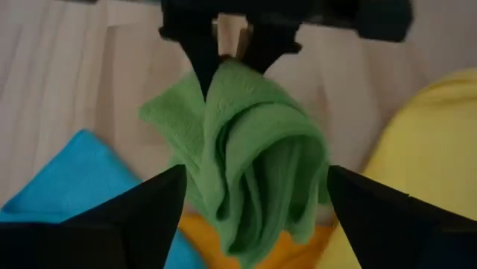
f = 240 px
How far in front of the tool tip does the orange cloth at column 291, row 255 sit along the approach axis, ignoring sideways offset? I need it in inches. approximately 1.8 in
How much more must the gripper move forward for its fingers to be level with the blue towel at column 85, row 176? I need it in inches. approximately 3.9 in
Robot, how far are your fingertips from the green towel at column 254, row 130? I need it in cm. approximately 2.6 cm
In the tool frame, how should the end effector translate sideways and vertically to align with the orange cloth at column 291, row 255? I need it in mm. right: 28 mm, down: 91 mm
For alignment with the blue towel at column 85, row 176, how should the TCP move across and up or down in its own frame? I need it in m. left: 0.154 m, down: 0.055 m
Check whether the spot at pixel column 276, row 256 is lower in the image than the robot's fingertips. yes
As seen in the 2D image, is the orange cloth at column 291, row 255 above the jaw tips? no
